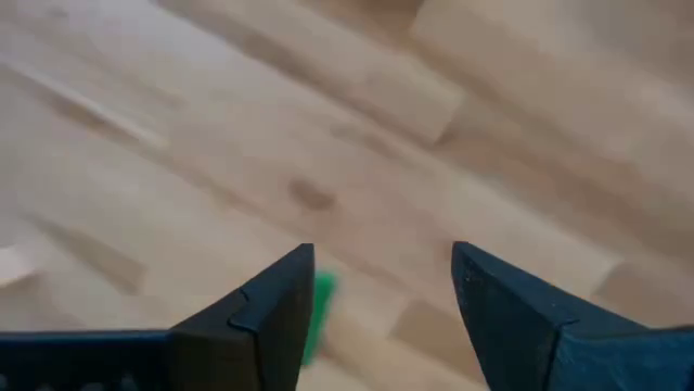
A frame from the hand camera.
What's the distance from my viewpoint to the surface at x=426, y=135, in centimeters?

22.7 centimeters

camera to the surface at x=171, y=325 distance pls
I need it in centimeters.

28.5 centimeters

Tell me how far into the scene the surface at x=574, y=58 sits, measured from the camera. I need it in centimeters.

20.6 centimeters

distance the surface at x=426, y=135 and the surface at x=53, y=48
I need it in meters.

0.266 meters

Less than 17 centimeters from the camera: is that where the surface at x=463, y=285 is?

Yes

